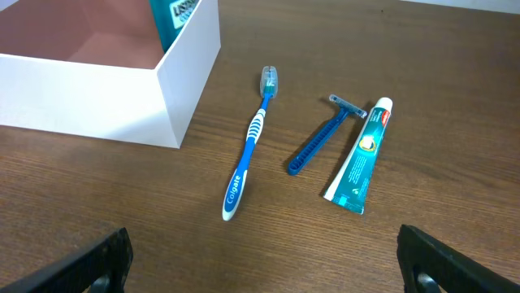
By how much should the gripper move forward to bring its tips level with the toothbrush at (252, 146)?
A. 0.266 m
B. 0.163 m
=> B
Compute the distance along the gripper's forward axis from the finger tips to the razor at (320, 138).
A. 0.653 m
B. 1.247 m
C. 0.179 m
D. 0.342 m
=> C
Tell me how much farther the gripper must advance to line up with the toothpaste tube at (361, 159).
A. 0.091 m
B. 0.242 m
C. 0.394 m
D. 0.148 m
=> D
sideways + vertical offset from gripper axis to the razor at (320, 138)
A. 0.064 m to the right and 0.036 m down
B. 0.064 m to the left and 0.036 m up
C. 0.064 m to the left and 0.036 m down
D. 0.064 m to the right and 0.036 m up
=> A
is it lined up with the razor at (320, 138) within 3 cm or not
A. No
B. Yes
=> A
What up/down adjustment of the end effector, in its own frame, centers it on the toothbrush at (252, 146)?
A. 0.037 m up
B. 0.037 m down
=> B
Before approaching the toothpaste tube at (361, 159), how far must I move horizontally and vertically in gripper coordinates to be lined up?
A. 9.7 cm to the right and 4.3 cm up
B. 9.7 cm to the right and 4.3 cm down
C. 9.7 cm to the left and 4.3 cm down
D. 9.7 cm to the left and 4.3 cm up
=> B
